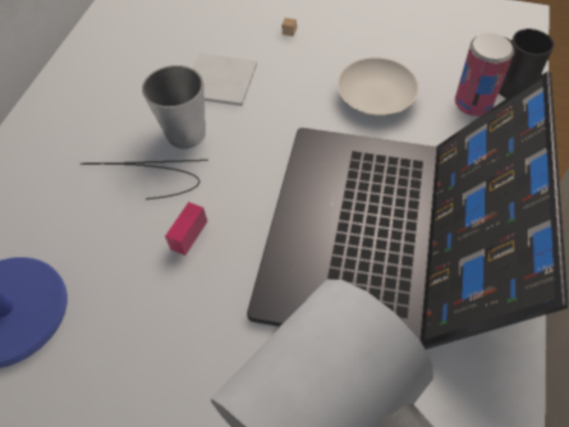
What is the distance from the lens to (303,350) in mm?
360

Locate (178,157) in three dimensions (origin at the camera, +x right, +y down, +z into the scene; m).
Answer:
(-0.164, -0.087, 0.875)

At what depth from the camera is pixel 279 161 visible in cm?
86.2

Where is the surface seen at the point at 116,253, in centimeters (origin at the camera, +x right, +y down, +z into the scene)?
(-23.1, 5.6, 78.3)

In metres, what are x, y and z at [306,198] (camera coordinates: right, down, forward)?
(0.032, -0.021, 0.806)

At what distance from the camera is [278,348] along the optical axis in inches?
14.58

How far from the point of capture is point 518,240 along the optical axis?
23.69 inches

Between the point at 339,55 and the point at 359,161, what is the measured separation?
0.258m

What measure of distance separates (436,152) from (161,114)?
1.364 feet

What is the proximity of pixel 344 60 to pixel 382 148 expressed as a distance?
8.80 inches

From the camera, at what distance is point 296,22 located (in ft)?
3.342

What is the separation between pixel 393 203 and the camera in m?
0.794

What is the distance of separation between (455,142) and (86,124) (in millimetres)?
588

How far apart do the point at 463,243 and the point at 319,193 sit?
22.6 cm

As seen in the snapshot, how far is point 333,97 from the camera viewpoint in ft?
3.068

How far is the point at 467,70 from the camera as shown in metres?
0.841

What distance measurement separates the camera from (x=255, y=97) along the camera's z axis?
0.942 metres
